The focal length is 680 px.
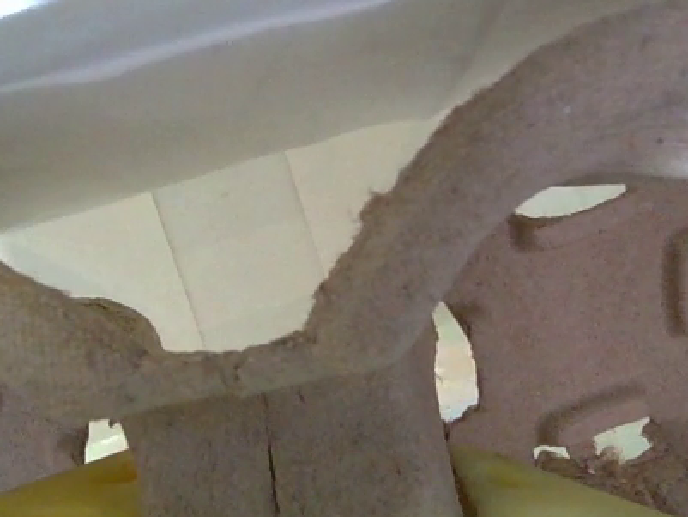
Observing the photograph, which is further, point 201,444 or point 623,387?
point 623,387

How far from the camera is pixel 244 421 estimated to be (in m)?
0.069

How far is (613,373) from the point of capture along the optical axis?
111mm

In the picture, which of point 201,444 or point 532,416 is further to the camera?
point 532,416

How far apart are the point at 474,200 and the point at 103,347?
0.039 meters

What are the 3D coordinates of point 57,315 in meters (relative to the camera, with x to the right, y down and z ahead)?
(-0.029, 0.006, 0.066)

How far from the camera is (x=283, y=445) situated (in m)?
0.068

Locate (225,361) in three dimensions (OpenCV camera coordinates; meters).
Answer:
(-0.012, 0.010, 0.068)

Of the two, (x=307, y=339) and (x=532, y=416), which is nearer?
(x=307, y=339)

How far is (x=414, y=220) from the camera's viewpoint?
2.62 inches

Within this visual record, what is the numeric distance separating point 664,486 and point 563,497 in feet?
0.167

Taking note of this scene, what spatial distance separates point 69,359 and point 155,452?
13mm

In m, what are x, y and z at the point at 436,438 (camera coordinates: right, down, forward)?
(0.010, 0.019, 0.073)

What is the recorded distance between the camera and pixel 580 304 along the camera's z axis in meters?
0.106

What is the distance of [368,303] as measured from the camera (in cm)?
6.7

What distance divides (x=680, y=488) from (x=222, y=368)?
0.287 feet

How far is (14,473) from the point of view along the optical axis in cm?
9.8

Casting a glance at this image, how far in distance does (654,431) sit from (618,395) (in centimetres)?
1.2

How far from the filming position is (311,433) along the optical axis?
0.225 feet

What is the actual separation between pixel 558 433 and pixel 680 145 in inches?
1.99

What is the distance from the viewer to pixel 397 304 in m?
0.067
